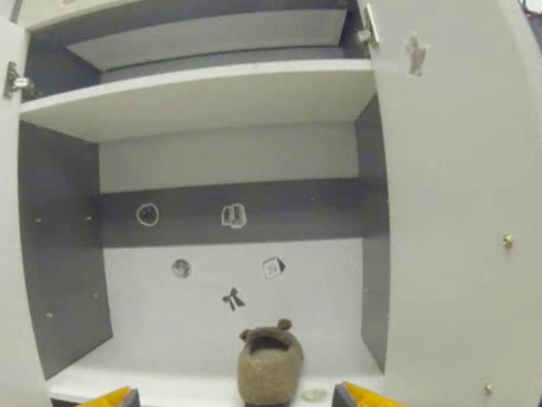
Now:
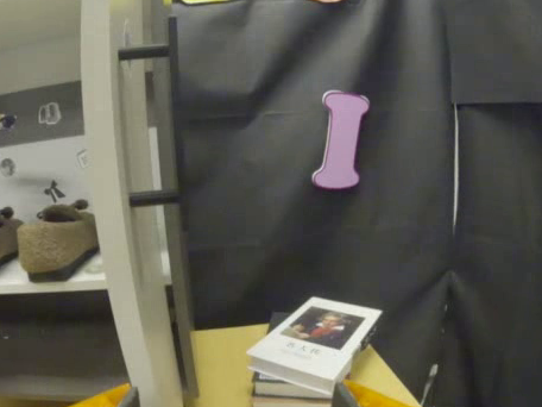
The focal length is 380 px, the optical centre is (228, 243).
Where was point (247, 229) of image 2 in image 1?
hidden
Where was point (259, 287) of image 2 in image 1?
hidden
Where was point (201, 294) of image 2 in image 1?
hidden
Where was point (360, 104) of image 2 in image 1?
hidden
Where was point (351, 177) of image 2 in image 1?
hidden
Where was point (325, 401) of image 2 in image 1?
out of view
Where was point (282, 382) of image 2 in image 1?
out of view
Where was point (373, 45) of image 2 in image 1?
hidden
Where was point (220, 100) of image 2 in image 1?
hidden
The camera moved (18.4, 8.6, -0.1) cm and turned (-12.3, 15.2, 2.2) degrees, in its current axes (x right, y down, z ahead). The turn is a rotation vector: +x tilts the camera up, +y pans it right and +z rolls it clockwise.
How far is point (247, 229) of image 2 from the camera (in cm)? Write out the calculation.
Match in image 1: hidden, so can't triangulate
Depth by eye: about 99.5 cm
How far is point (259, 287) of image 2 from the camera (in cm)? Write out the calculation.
Match in image 1: hidden, so can't triangulate
Depth by eye: about 104.6 cm
